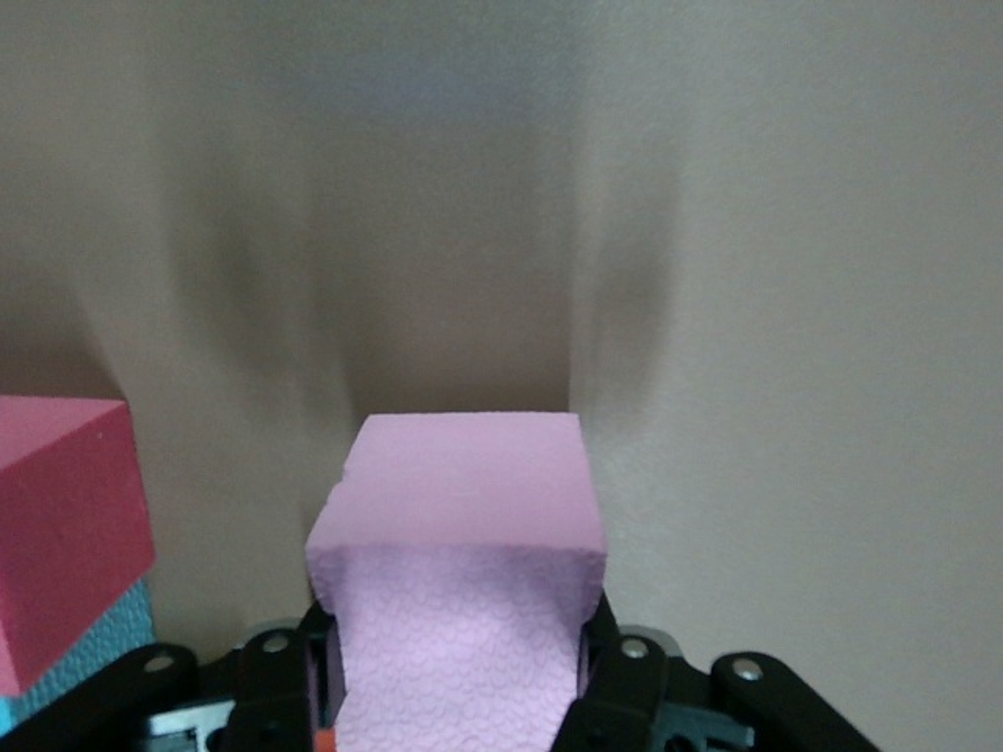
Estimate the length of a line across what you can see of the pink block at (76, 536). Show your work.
Actual span ≈ 7.1 cm
Endpoints: (76, 400), (76, 641)
Apparent span = 641 - 400 = 241 px
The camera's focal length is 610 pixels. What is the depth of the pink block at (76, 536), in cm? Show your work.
Depth = focal length · actual span / apparent span = 610 · 7.1 / 241 = 18.0 cm
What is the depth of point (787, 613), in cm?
20.8
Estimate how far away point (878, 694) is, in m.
0.217
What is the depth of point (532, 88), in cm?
16.1
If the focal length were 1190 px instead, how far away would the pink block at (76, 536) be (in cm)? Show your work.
Depth = focal length · actual span / apparent span = 1190 · 7.1 / 241 = 35.1 cm
